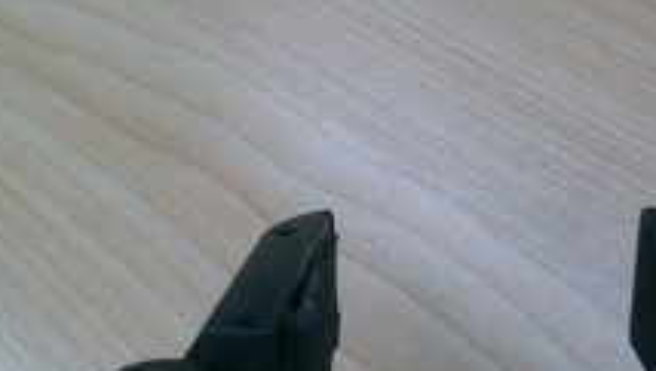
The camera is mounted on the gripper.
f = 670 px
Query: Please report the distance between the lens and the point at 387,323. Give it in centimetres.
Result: Around 15.1 cm.
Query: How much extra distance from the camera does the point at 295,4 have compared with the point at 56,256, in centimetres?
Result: Roughly 3.3 cm farther from the camera.
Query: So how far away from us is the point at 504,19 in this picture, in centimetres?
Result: 19.2 cm from the camera.
